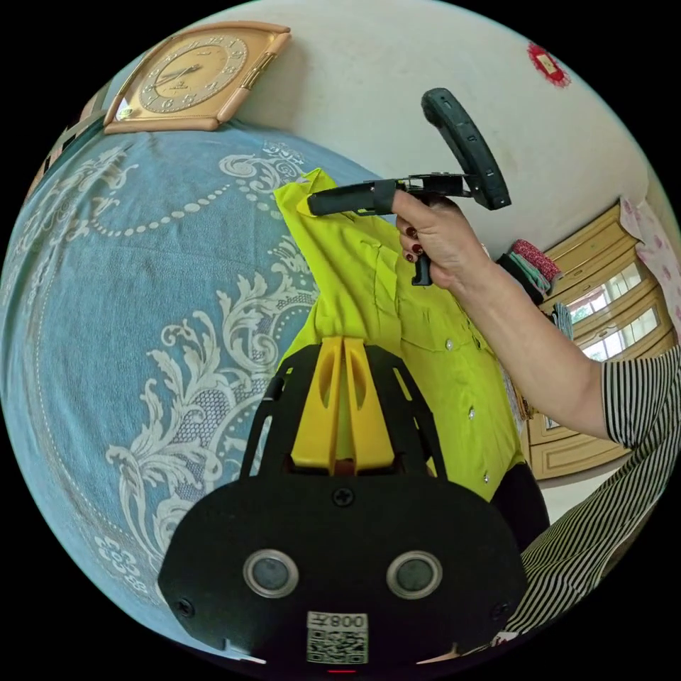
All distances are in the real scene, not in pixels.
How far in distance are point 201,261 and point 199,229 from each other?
0.056m

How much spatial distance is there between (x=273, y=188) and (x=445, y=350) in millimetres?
459

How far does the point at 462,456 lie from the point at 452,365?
183 millimetres

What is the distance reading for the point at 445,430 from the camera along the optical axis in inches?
11.54

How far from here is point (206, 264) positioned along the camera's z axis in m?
0.177

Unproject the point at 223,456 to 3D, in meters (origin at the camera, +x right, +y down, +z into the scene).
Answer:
(-0.098, 0.089, 0.131)

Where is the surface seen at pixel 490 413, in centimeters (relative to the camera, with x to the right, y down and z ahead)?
(39.3, 17.5, 42.6)

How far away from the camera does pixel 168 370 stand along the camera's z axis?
129 mm

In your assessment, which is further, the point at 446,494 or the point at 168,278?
the point at 168,278

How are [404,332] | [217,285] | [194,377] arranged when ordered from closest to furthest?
1. [194,377]
2. [217,285]
3. [404,332]

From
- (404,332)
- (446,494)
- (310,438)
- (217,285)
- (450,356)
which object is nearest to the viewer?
(446,494)

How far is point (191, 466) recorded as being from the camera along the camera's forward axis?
0.113m

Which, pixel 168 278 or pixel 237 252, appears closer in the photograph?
pixel 168 278

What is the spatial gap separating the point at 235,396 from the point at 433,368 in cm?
30.9

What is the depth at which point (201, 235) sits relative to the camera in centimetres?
18.2

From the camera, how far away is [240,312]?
184 mm

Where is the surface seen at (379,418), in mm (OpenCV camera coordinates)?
(15, 28, 76)

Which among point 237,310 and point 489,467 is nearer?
point 237,310

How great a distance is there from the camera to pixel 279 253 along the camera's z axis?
238 mm

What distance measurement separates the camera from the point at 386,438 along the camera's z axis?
68 millimetres

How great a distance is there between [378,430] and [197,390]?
5.95 inches

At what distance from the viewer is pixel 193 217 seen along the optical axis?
18.0 centimetres

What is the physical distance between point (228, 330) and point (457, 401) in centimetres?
39.3
